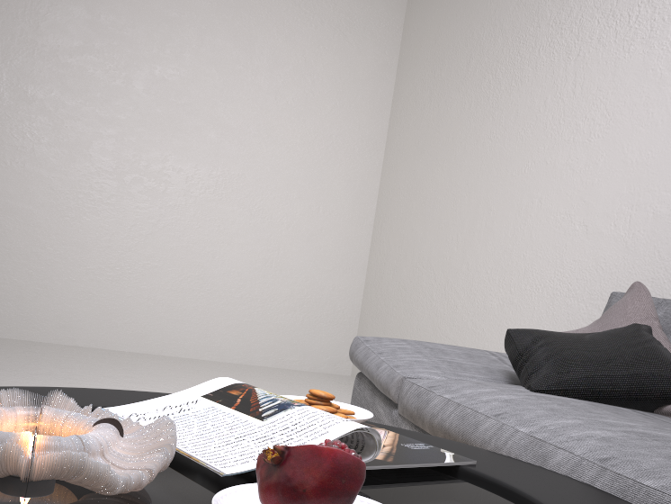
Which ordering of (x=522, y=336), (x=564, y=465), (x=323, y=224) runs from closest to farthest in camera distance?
(x=564, y=465) < (x=522, y=336) < (x=323, y=224)

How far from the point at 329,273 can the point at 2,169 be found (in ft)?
7.42

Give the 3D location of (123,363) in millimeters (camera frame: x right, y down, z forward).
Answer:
(-1255, 660, 4786)

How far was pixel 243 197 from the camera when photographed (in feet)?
18.4

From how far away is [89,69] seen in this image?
529 centimetres

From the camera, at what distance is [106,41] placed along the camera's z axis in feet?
17.5

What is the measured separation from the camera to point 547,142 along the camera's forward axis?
373 centimetres

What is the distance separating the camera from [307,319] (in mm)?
5738

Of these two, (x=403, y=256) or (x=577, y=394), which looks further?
(x=403, y=256)

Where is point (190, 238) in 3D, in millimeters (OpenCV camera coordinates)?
(-989, -88, 5489)

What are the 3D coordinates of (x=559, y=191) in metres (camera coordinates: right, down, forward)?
(1.01, -0.27, 3.57)

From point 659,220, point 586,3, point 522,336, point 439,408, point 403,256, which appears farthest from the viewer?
point 403,256

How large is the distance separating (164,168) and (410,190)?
5.47 ft

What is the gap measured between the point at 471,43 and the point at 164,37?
2.09m

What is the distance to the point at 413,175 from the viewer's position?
5.29 meters

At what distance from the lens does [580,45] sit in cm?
359

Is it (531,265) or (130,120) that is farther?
(130,120)

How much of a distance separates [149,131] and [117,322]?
4.23 feet

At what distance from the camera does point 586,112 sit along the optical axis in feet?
11.3

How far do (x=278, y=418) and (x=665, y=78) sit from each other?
8.50 ft

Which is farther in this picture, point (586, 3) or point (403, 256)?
point (403, 256)

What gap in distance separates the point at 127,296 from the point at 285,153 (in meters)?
1.47

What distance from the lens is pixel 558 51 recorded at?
377 centimetres
